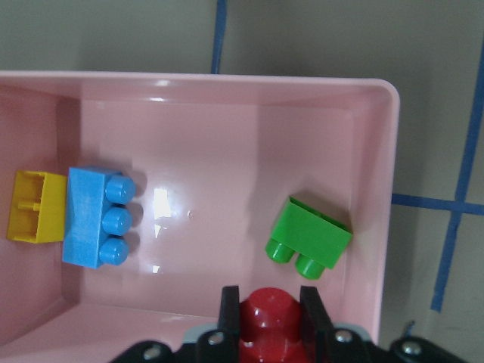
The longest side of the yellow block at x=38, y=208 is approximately 2.5 inches.
